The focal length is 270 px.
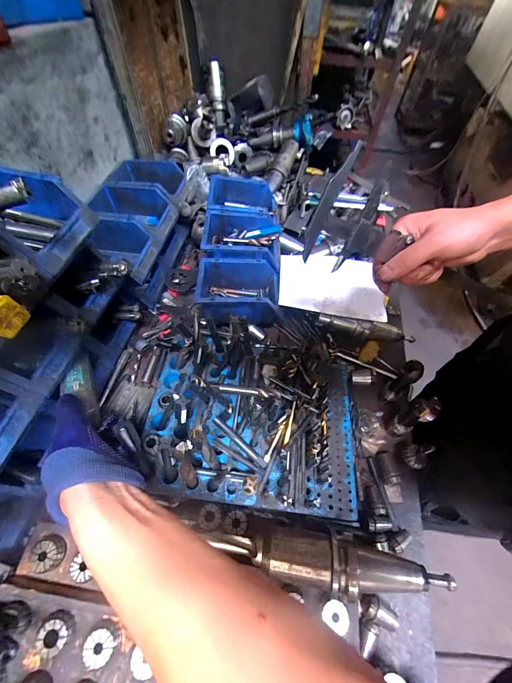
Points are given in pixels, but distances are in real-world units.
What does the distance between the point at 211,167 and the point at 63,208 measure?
1.314ft

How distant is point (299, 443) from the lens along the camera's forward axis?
1.265 ft

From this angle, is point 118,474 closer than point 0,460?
Yes

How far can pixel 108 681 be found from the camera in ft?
0.83

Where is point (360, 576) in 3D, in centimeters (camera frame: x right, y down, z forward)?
(10.9, 24.4, 28.4)

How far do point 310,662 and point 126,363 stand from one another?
432mm

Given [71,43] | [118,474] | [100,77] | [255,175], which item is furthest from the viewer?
[255,175]

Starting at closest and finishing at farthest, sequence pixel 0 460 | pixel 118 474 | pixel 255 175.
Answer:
pixel 118 474 < pixel 0 460 < pixel 255 175

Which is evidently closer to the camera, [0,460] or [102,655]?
[102,655]

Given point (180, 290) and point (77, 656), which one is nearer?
point (77, 656)

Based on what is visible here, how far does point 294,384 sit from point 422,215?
0.28 m

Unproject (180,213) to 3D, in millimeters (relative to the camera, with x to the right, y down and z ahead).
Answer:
(-155, -265, 566)

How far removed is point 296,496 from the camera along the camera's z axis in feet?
1.17

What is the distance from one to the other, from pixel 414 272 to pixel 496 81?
7.521ft

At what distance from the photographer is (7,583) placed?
27.9 centimetres

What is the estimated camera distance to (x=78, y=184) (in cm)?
50.4

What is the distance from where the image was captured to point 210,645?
0.15 metres

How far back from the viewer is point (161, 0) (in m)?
0.54

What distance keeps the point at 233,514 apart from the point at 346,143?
1835 millimetres

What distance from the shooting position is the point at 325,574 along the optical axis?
0.934 ft

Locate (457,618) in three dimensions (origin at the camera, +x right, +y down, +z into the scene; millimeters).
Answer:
(679, 933, 920)

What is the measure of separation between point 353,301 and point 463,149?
2.11 metres

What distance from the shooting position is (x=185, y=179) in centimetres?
59.4
